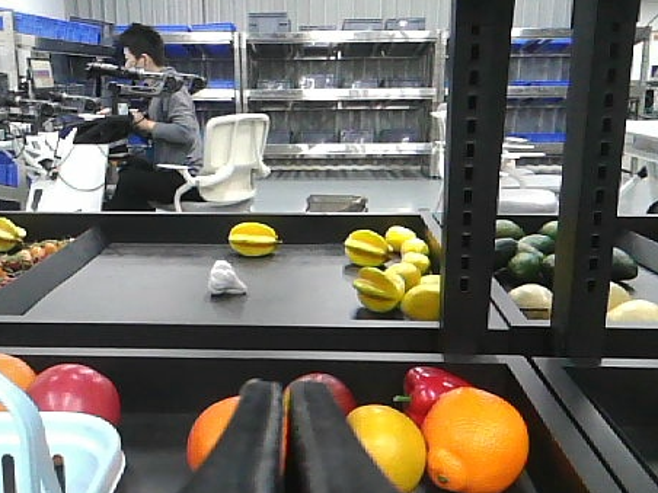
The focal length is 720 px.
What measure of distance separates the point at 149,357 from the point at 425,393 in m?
0.312

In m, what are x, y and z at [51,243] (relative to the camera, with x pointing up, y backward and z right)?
(0.006, -1.524, -0.591)

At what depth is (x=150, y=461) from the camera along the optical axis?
0.722m

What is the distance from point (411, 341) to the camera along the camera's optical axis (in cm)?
93.3

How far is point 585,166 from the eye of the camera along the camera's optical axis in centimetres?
80.5

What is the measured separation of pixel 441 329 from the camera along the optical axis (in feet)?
2.830

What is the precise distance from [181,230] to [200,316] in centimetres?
52.6

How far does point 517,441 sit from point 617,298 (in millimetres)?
533

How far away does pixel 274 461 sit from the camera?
0.297 ft

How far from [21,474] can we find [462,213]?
1.751 feet

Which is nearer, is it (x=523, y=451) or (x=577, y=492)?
(x=577, y=492)

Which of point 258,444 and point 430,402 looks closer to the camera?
point 258,444

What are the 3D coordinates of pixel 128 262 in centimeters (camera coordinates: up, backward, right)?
(-3.3, -148.0, -41.2)

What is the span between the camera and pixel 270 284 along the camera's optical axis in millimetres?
1340

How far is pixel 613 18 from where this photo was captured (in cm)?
76.3

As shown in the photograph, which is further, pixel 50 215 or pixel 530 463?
pixel 50 215

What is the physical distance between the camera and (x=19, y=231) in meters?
1.557

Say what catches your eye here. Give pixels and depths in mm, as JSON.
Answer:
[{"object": "shelf posts", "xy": [484, 133], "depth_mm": 802}]
